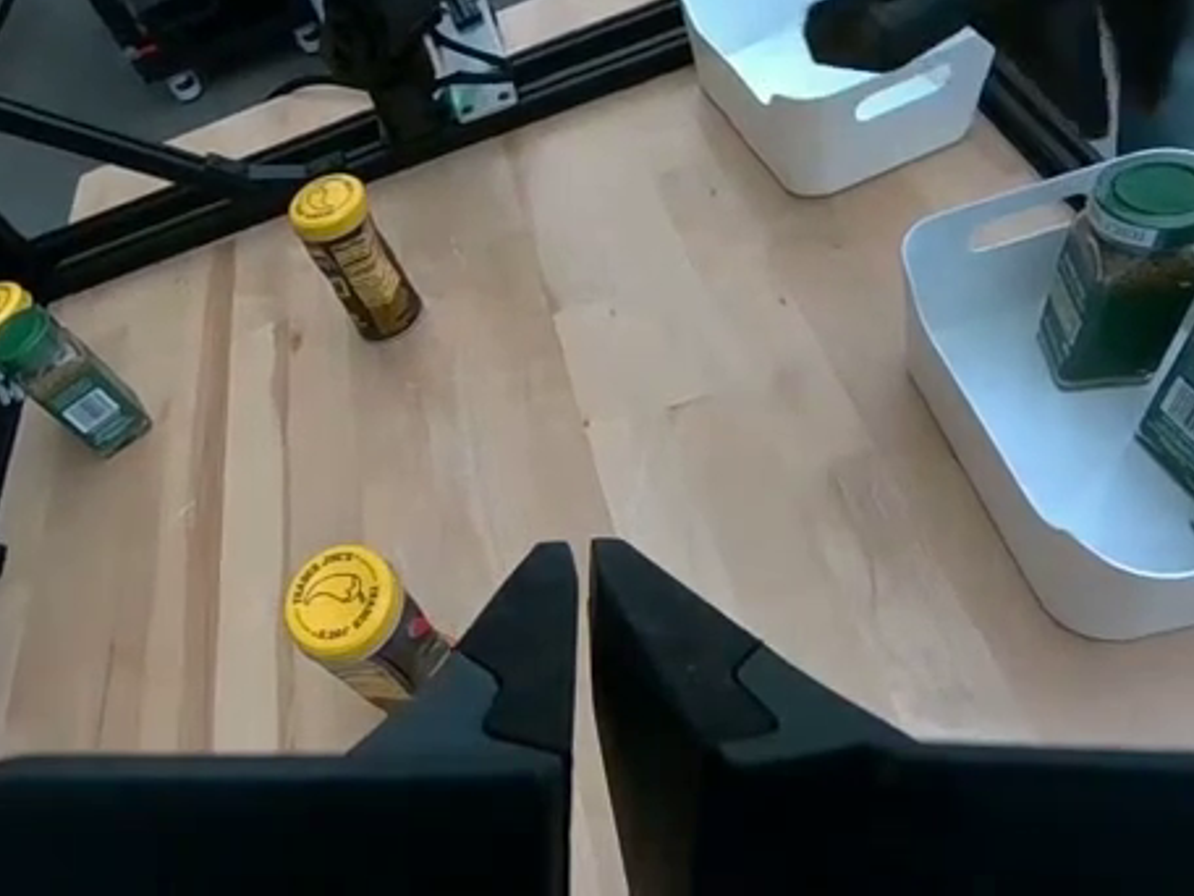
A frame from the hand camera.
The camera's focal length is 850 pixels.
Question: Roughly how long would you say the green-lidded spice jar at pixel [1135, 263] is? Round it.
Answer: 11 cm

